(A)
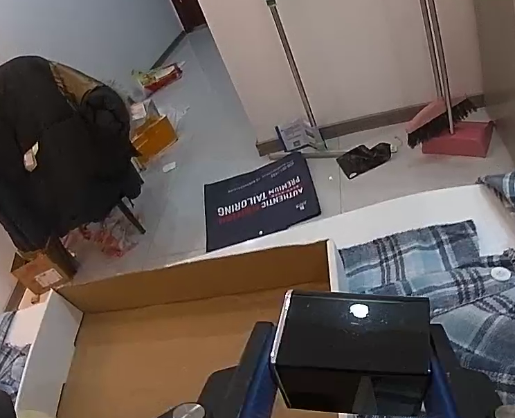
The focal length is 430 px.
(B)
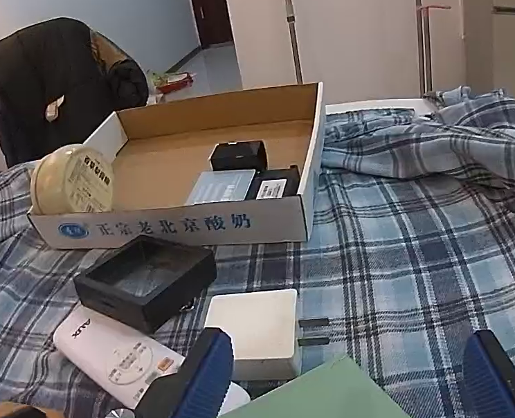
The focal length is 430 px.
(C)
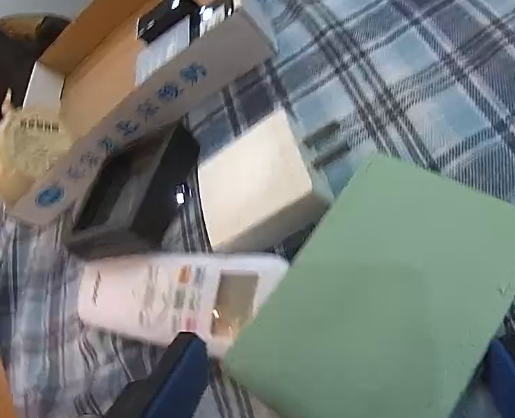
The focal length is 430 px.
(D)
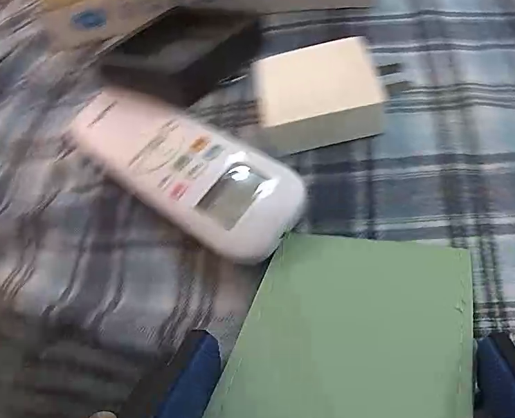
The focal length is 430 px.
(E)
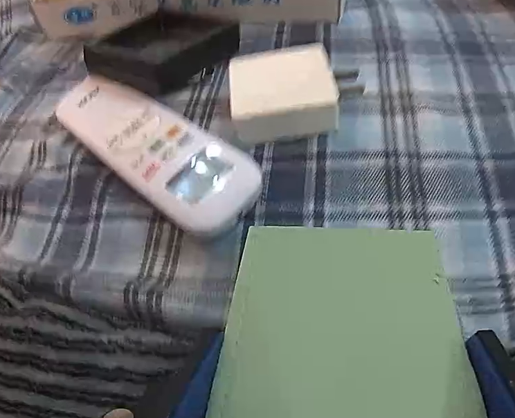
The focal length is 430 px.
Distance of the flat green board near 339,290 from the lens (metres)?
~0.12 meters
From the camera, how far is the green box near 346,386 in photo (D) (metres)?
~0.11 meters
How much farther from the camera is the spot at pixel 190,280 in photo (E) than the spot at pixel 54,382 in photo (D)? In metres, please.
0.04 meters
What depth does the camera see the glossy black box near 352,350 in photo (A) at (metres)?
~0.11 meters
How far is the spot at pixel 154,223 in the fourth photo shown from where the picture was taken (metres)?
~0.18 meters
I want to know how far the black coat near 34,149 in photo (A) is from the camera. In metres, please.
~1.27 meters
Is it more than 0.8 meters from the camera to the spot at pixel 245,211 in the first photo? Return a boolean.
True
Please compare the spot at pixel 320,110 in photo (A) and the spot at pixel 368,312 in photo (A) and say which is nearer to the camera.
The spot at pixel 368,312 in photo (A)
